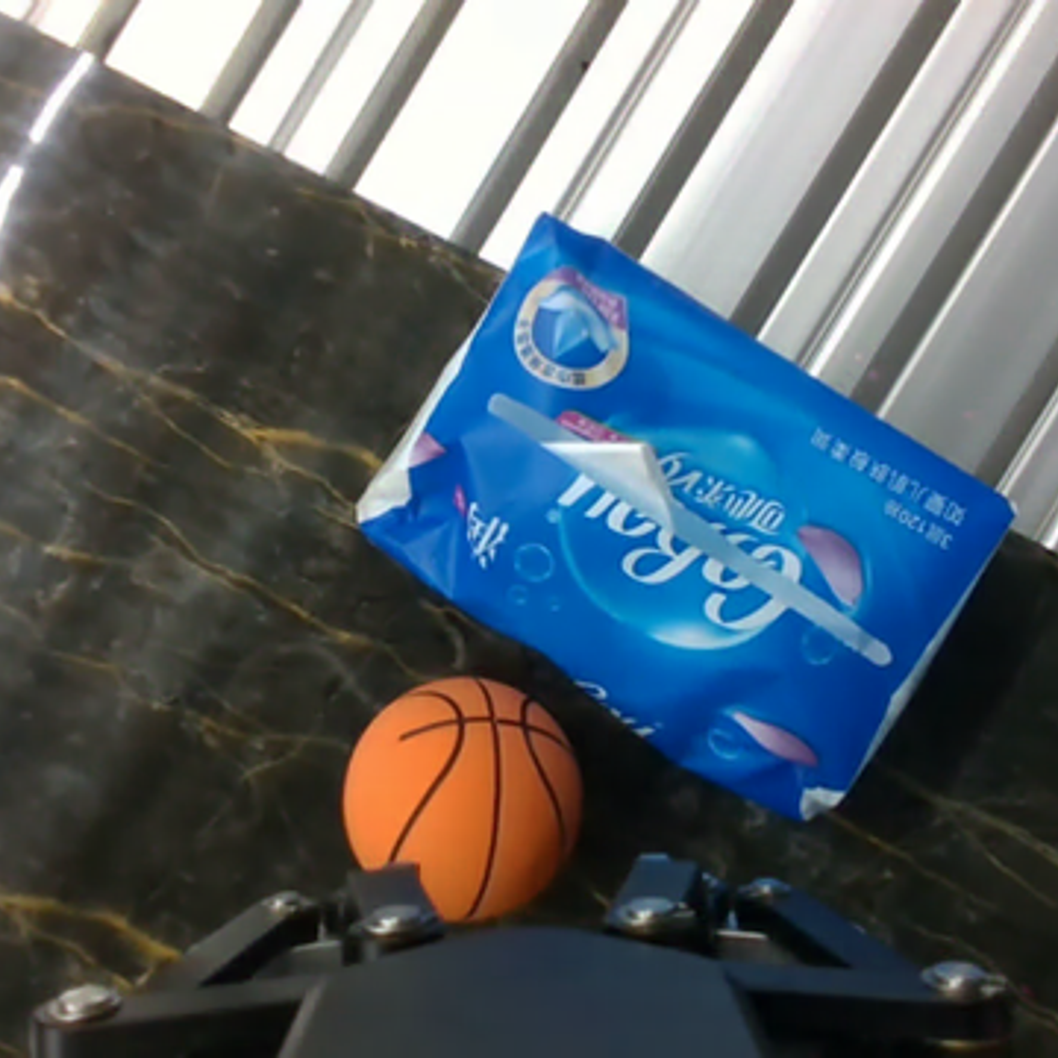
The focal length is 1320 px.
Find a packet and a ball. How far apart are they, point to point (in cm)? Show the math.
Packet: pixel (639, 495), depth ≈ 31.3 cm
Ball: pixel (462, 792), depth ≈ 31.2 cm
Difference in the image plane ≈ 8.1 cm
Depth difference = 31.3 − 31.2 = 0.1 cm
Straight-line distance = √(difference in the image plane² + depth difference²) = √(8.1² + 0.1²) = 8.1 cm
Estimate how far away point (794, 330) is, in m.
0.37
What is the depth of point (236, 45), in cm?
37.8
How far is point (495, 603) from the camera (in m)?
0.33
